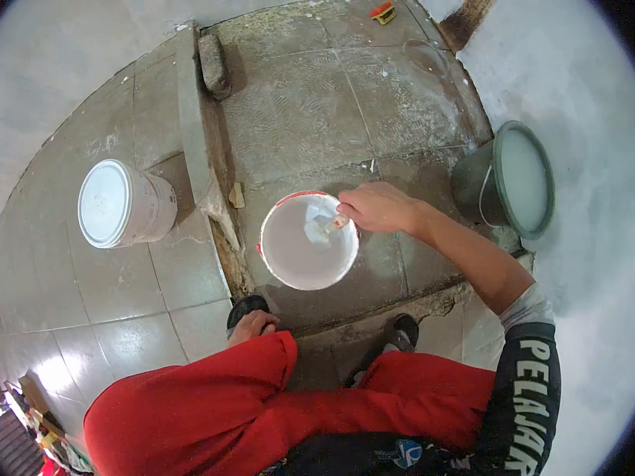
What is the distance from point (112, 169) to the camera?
33.7cm

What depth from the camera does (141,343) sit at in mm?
543

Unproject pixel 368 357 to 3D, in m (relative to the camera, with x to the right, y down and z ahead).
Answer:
(0.127, 0.290, 0.538)

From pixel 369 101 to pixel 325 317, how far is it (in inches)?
24.36

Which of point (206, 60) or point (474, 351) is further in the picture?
point (474, 351)

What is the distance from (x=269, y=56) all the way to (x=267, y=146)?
31.4 centimetres

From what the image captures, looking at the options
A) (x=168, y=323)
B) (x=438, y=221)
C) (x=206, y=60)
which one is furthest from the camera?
(x=168, y=323)

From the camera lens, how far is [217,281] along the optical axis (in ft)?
1.821

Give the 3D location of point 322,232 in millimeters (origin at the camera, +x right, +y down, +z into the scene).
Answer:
(12, -12, 528)

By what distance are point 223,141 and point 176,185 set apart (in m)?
0.171

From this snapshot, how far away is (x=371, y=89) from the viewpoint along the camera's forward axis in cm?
61.5

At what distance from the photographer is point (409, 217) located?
33.1cm

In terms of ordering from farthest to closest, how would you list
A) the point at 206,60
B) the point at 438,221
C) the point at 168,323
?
the point at 168,323, the point at 206,60, the point at 438,221

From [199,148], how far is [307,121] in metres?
0.293

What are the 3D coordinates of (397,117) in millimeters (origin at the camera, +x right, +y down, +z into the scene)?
(239, -351, 624)

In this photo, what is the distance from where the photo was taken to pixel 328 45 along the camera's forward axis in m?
0.595

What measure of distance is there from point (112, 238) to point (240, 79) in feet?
1.789

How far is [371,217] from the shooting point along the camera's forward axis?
1.218 ft

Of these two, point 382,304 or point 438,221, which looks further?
point 382,304

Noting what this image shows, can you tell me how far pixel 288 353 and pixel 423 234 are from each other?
31.4 cm

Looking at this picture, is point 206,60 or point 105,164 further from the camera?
point 206,60

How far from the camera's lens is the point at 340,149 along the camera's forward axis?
0.615 metres

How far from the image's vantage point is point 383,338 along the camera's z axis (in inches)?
22.05
